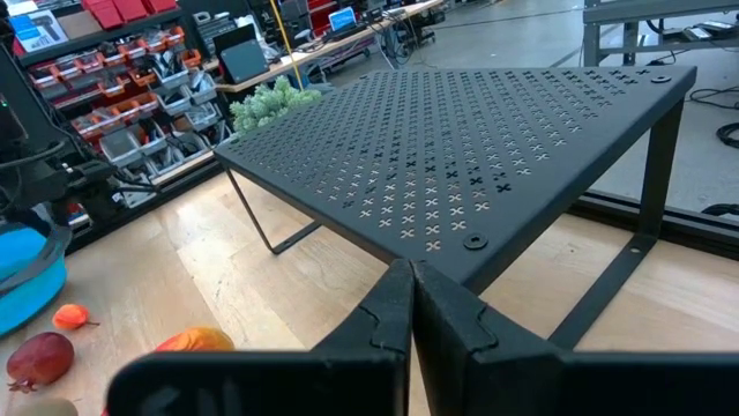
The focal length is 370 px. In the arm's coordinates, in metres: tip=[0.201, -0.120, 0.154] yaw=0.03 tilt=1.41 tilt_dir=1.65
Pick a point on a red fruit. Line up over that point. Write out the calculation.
Red fruit: pixel (39, 362)
Spot straight below the gripper: below the picture
Offset right in the picture ≈ -0.375 m
Offset up in the picture ≈ 0.143 m
Picture right, in the arm's axes = (cos(yaw), sin(yaw)) = (cos(0.03), sin(0.03)) = (1.000, 0.030)
Picture up, in the arm's axes = (-sin(yaw), cos(yaw)) = (-0.030, 1.000)
Move = offset right · picture right + offset up · picture up = -0.375 · (1.000, 0.030) + 0.143 · (-0.030, 1.000) = (-0.379, 0.132) m
Goal = tip + move = (0.201, -0.120) + (-0.379, 0.132) = (-0.178, 0.012) m
Distance to move = √((-0.379)² + 0.132²) = 0.401 m
Lined up before the move (within 0.02 m)? 0.401 ≥ 0.02, so no
